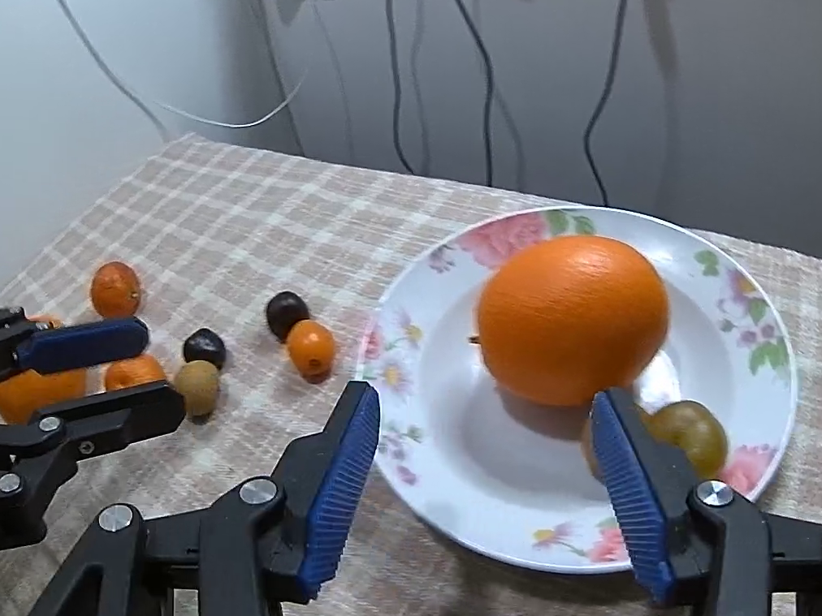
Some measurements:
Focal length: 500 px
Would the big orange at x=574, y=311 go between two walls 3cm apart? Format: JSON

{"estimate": false}

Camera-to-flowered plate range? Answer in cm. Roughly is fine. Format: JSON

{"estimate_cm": 18}

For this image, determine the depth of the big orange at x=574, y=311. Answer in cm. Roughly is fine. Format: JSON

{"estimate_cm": 17}

